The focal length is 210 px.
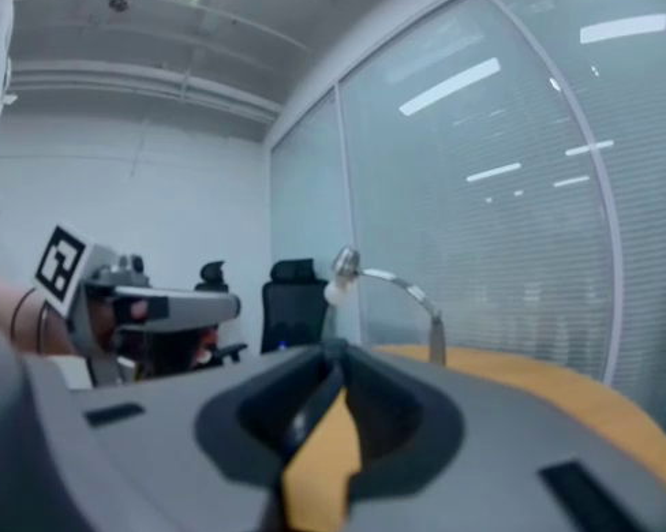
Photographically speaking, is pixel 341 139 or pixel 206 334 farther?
pixel 341 139

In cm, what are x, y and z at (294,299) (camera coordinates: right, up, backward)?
(-25.4, -22.1, -132.5)

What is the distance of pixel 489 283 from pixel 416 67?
1.070m

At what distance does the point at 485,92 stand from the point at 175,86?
2368mm

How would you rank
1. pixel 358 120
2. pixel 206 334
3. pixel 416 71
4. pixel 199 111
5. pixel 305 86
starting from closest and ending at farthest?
1. pixel 206 334
2. pixel 416 71
3. pixel 358 120
4. pixel 305 86
5. pixel 199 111

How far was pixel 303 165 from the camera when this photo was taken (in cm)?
151.1

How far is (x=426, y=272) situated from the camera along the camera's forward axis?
0.831 metres

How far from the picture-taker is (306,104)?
1455mm

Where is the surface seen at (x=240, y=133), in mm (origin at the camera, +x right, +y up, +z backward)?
(-1107, 1574, -2025)

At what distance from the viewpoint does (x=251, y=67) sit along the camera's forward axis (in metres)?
1.840

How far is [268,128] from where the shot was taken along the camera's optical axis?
2.081 m

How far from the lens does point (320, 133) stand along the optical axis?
4.402 feet

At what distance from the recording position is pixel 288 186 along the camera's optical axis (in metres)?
1.692

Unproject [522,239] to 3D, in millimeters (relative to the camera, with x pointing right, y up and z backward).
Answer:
(635, 77, -540)

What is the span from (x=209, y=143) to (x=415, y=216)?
2.257 meters

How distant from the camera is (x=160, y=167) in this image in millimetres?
1509

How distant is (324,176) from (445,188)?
2.756ft

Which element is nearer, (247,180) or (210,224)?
(210,224)

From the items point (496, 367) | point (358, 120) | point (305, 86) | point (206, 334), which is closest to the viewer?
point (206, 334)

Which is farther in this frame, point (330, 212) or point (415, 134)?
point (330, 212)

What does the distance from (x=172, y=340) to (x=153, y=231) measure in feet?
6.557

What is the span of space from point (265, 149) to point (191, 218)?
1163mm

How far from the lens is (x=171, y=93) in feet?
3.929
